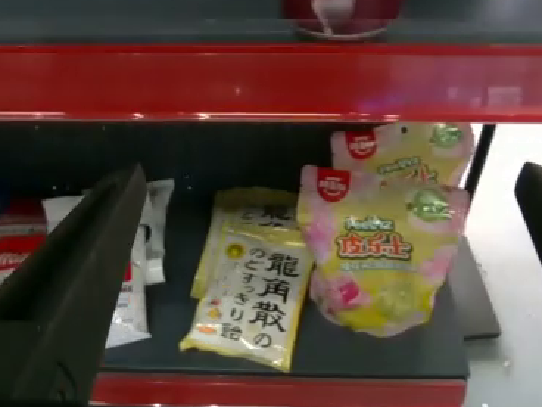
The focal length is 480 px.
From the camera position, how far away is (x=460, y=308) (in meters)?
1.15

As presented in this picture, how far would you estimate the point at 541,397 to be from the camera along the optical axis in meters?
1.05

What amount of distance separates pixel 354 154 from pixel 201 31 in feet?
1.02

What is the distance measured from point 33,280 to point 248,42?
0.636ft

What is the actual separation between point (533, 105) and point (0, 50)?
284 mm

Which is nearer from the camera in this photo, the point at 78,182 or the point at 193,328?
the point at 193,328

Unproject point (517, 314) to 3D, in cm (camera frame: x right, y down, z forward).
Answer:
(61.2, 27.6, 118.1)

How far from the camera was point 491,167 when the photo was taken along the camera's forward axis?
1.49 m

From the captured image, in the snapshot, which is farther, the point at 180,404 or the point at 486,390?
the point at 486,390

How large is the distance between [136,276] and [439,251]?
0.37 meters

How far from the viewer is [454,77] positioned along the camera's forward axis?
24.6cm

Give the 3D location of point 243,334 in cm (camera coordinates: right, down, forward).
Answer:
(-3.1, 15.1, 56.9)

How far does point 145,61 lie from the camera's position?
0.26 meters

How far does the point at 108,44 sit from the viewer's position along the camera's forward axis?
260 millimetres

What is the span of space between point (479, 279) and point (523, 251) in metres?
0.20

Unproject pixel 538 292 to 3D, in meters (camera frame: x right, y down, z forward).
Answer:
(0.683, 0.227, 1.214)

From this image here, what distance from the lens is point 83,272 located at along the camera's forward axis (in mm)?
90

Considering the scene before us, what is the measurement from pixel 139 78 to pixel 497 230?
1296mm

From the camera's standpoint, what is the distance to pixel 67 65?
0.863ft

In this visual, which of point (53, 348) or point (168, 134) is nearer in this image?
point (53, 348)

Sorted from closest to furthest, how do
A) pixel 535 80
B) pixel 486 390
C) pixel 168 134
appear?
1. pixel 535 80
2. pixel 168 134
3. pixel 486 390

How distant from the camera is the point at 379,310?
21.77 inches

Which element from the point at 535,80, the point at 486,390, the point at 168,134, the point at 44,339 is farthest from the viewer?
the point at 486,390
